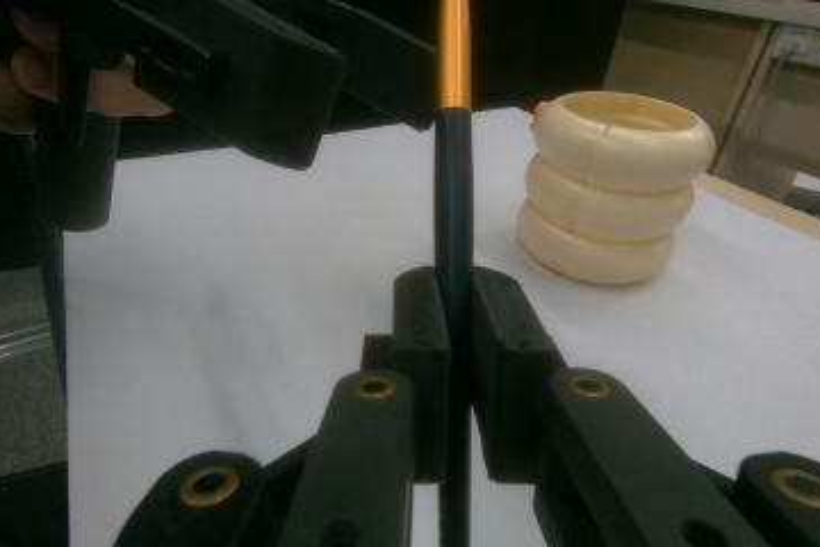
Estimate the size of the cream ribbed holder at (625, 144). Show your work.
Real size: about 9.4 cm
Edges: (527, 174), (691, 201)
Size in the image = sqrt((691 - 527)^2 + (201 - 174)^2) = 166 px
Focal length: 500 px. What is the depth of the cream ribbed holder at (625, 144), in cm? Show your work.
Distance = focal length * real size / size in the image = 500 * 9.4 / 166 = 28.3 cm
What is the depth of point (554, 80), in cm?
105.3
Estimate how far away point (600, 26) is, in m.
1.04
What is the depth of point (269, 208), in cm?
36.9
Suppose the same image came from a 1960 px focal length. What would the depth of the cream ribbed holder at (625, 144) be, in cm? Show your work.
Distance = focal length * real size / size in the image = 1960 * 9.4 / 166 = 111.0 cm
